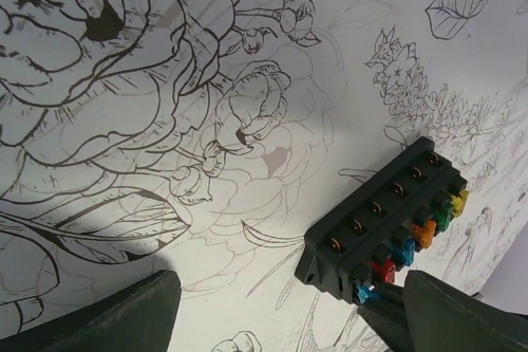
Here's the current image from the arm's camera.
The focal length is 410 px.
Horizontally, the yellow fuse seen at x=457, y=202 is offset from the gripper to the right.
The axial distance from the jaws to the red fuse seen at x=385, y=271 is 1 inch.
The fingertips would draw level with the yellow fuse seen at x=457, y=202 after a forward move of 3 inches.
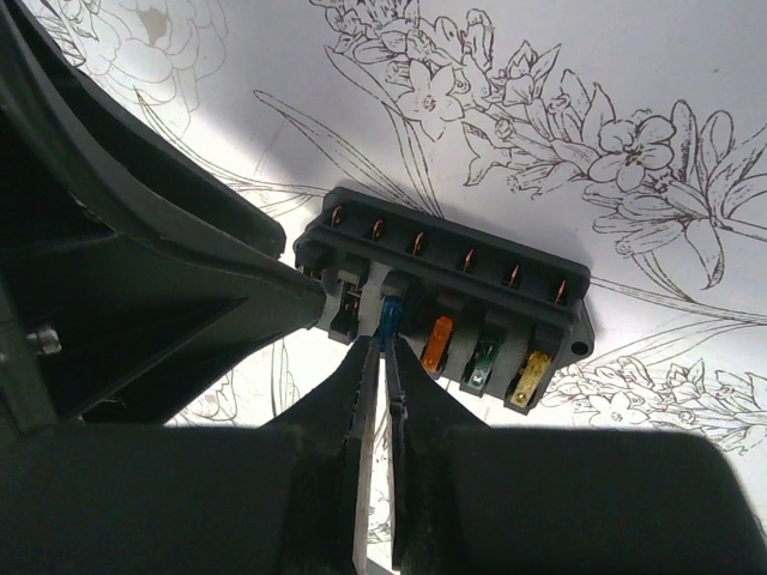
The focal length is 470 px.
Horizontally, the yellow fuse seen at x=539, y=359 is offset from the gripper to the right.
